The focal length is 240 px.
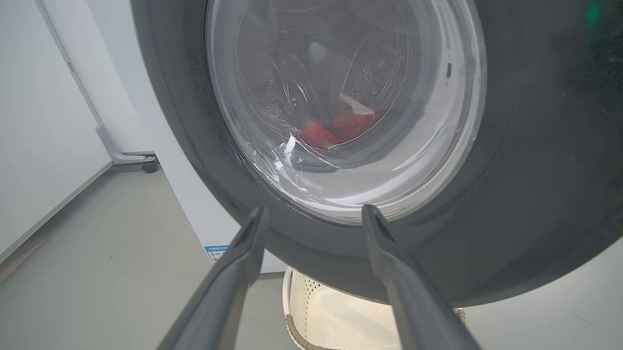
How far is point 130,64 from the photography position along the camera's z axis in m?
0.276

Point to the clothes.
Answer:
[336,129]
